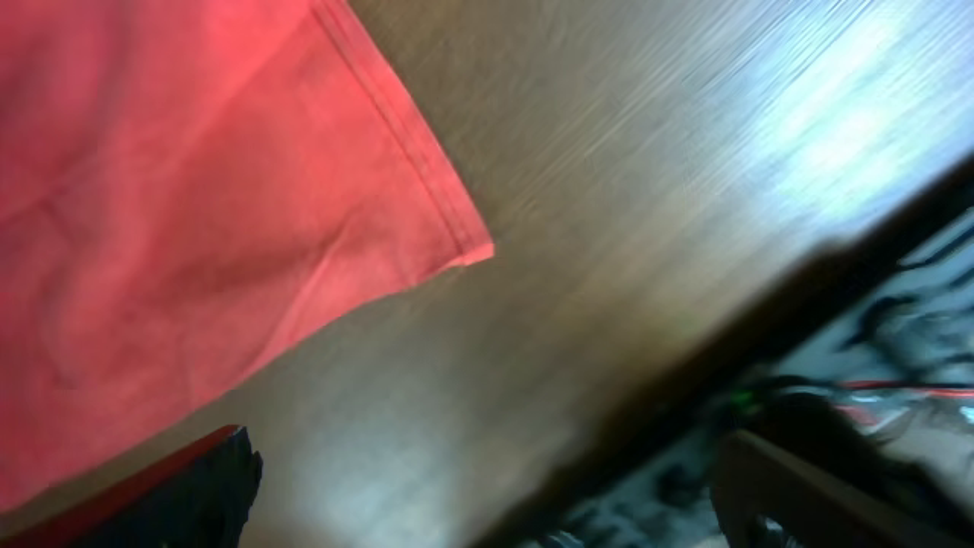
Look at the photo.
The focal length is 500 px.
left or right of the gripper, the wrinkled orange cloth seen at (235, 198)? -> My answer: left.
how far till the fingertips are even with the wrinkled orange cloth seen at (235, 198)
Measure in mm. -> Still 142mm.
